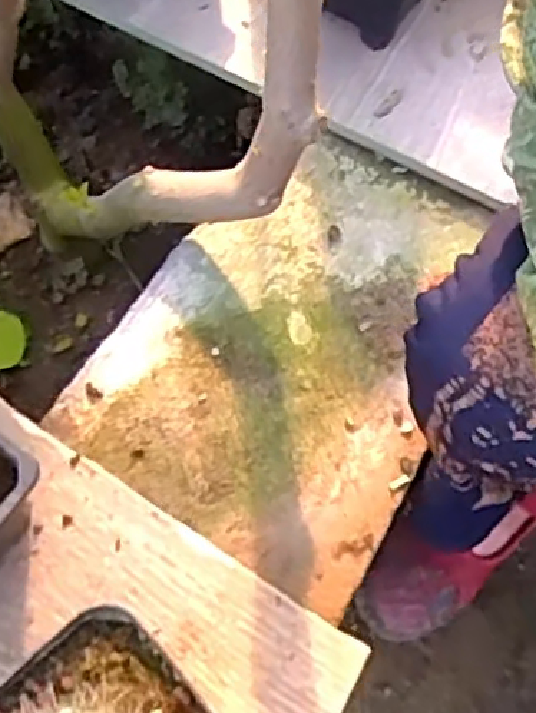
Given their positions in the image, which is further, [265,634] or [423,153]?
[423,153]

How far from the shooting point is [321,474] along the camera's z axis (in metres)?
0.48

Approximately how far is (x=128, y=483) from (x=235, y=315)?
4.53 inches

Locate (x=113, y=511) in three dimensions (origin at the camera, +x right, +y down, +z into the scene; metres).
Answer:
(-0.080, 0.077, 0.452)

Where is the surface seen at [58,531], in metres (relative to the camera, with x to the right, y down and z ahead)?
(-0.108, 0.086, 0.449)

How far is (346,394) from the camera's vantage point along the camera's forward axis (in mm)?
494

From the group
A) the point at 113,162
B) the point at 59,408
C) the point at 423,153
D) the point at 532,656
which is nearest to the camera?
the point at 59,408

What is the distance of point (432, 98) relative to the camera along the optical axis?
55.8cm

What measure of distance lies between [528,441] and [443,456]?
2.11 inches

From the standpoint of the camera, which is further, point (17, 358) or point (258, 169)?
point (17, 358)

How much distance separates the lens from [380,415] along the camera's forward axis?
0.49 meters

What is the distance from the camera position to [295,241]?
0.53 meters

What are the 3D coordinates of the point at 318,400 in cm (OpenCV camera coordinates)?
(3.0, 2.2, 49.1)

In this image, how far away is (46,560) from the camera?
0.44 m

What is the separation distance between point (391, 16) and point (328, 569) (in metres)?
0.39

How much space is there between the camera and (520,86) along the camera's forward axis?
0.28 metres

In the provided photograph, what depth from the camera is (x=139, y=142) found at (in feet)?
2.82

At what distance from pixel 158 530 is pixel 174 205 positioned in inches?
7.23

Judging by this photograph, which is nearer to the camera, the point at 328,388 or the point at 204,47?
the point at 328,388

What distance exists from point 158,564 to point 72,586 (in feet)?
0.14

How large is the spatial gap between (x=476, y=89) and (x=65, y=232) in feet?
1.18

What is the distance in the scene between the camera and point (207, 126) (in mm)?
831

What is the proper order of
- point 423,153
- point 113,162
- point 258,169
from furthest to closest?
point 113,162 > point 423,153 > point 258,169
